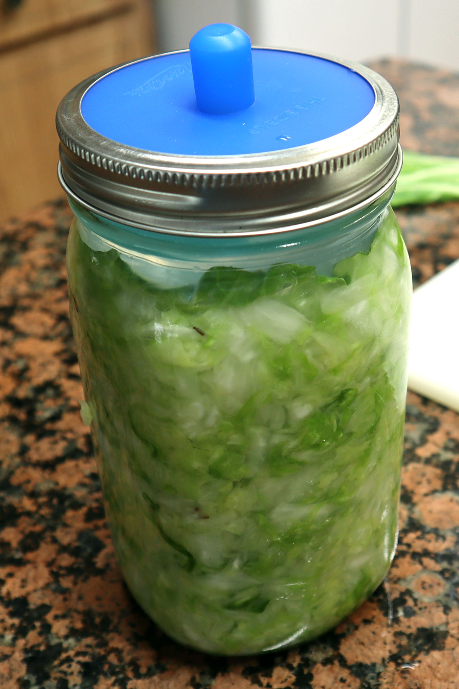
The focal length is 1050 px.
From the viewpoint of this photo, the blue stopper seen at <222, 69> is 0.281 metres away.
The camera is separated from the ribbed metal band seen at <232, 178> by 0.259 metres.
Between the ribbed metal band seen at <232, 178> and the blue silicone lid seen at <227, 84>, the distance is 0.036 metres.
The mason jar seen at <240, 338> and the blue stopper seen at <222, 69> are 0.072 metres apart.
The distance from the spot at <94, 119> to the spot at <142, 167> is 0.035 metres.
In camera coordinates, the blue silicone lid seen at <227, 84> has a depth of 0.282 metres.
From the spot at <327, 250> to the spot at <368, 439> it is 0.064 metres.
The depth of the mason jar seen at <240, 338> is 0.280 metres.
